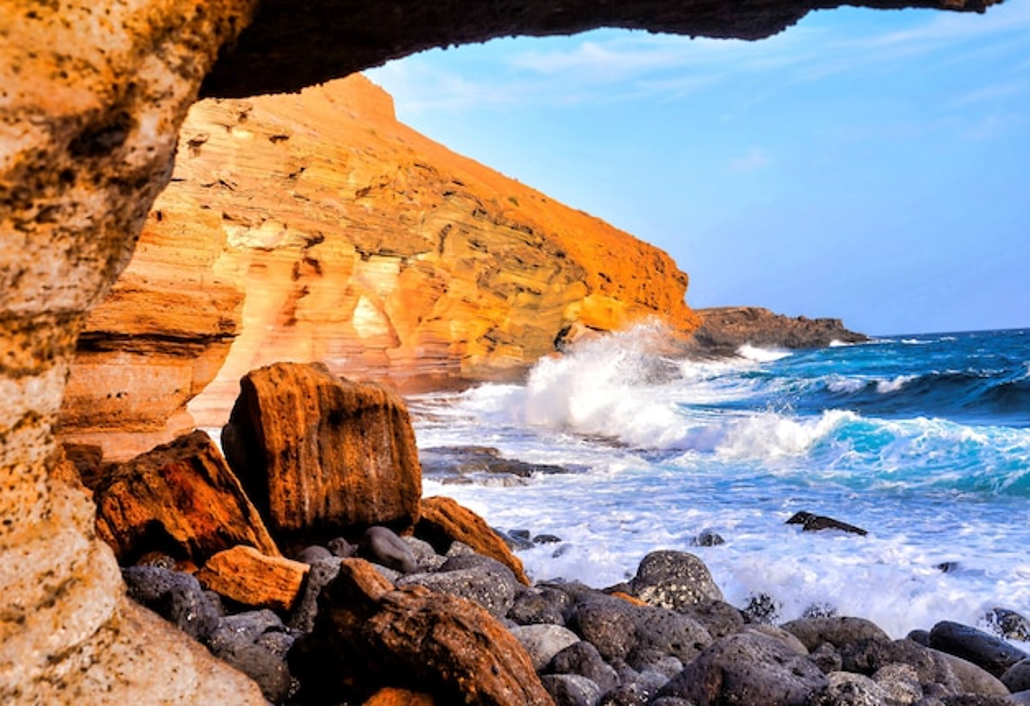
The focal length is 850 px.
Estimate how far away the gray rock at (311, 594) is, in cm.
434.0
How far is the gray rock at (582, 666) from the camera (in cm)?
377.0
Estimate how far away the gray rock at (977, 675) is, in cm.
453.1
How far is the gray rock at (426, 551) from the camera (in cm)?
619.9
